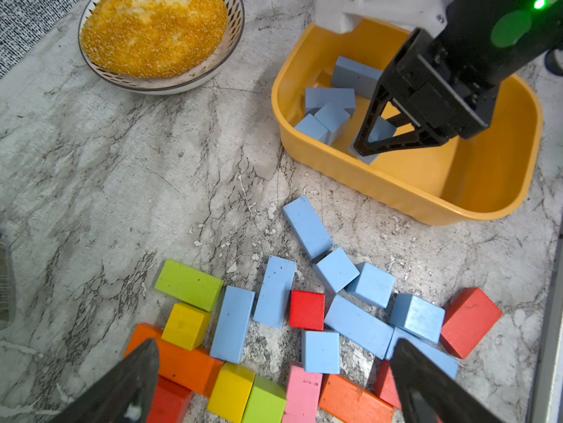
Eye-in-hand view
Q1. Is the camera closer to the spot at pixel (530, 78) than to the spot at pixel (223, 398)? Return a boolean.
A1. false

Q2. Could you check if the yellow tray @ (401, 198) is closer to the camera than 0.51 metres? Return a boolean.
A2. true

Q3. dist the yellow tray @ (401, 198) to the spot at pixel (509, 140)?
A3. 0.128 metres

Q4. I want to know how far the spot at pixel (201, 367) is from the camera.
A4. 0.203 metres

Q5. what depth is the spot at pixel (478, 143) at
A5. 0.278 metres

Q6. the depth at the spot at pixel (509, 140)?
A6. 0.248 metres

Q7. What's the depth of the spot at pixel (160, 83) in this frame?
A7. 0.284 metres

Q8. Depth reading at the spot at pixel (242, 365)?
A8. 0.218 metres

